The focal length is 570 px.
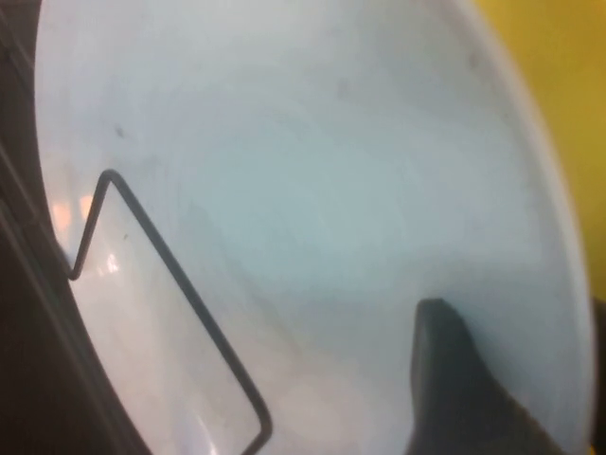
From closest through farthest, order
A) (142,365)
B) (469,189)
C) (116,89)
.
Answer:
(469,189), (116,89), (142,365)

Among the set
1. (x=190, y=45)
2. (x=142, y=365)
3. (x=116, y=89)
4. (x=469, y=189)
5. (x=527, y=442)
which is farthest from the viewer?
(x=142, y=365)

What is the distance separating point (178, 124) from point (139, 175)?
29 millimetres

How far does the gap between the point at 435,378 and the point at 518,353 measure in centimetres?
2.7

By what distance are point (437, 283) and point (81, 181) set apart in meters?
0.133

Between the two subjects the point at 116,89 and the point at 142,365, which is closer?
the point at 116,89

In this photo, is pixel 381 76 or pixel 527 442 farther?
pixel 381 76

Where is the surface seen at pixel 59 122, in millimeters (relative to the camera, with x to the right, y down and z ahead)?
(-76, -36, 186)

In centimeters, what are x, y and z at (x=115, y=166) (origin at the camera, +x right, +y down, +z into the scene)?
(-5.9, -2.2, 18.8)

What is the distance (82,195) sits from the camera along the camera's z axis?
19.8cm

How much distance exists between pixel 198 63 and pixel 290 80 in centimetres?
3.2

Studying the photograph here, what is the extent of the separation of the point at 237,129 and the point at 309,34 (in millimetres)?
35

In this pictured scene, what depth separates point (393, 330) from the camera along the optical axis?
4.97 inches

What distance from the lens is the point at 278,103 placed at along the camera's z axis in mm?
132

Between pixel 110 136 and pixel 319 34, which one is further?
pixel 110 136

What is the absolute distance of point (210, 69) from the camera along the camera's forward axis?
0.144 meters

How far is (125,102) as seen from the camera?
17.3 centimetres

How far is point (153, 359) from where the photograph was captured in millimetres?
202

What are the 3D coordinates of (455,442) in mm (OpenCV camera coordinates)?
(19, 24, 67)

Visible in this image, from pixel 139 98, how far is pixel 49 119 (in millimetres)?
38

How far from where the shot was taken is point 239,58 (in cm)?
13.6

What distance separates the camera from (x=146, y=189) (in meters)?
0.182

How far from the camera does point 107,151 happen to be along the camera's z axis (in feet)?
0.612
